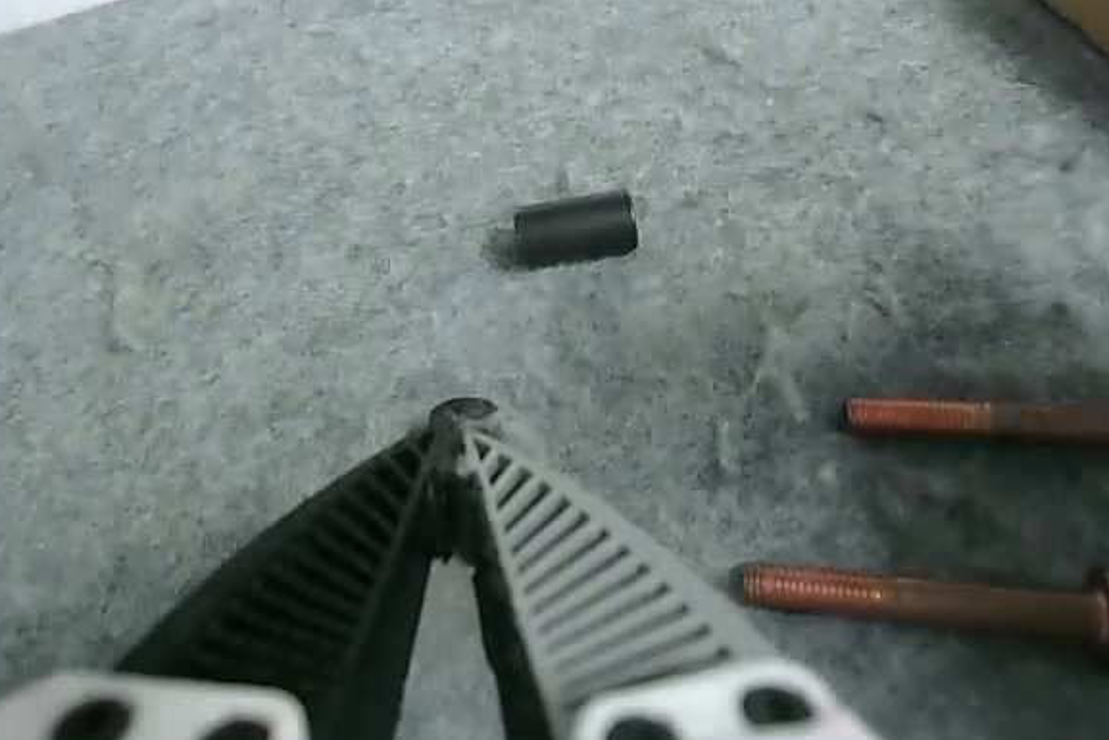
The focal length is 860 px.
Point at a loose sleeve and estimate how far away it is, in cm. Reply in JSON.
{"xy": [575, 225], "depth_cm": 24.5}
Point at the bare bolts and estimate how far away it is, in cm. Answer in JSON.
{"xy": [979, 416], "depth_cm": 19.4}
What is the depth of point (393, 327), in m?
0.25
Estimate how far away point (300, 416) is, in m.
0.24
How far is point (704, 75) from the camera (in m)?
0.30
